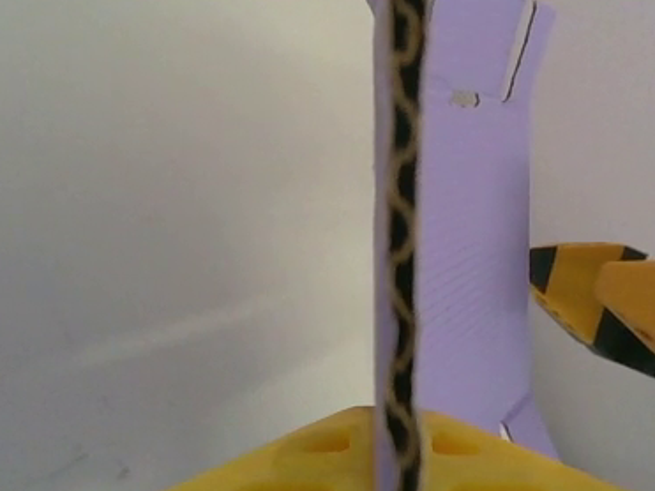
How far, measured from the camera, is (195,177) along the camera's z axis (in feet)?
1.22

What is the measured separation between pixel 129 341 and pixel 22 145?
0.305ft

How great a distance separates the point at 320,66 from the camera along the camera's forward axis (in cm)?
51.8

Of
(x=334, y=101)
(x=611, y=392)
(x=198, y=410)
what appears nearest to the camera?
(x=198, y=410)

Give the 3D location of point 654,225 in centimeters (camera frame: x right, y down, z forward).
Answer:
(31.1, -1.9, 63.3)

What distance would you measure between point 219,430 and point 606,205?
0.47 metres

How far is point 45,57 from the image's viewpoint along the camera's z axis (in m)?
0.31

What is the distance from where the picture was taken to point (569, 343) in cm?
70.4

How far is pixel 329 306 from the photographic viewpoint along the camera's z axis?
44.8 cm

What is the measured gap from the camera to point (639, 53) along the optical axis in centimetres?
62.8

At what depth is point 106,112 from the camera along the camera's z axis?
330mm

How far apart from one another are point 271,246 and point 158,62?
0.12m

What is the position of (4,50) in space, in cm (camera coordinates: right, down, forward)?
(-13.3, -8.1, 29.1)

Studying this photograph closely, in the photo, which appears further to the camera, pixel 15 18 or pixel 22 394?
pixel 15 18

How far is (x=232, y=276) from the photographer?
1.235 ft

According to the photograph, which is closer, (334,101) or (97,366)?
(97,366)

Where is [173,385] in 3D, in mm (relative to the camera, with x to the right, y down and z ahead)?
(-69, 63, 326)

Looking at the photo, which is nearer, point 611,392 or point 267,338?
point 267,338

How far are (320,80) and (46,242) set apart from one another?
27.7 cm

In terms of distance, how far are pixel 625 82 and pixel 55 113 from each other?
1.753 feet

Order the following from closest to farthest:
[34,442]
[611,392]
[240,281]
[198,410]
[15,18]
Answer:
1. [34,442]
2. [15,18]
3. [198,410]
4. [240,281]
5. [611,392]

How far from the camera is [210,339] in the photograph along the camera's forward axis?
0.35m
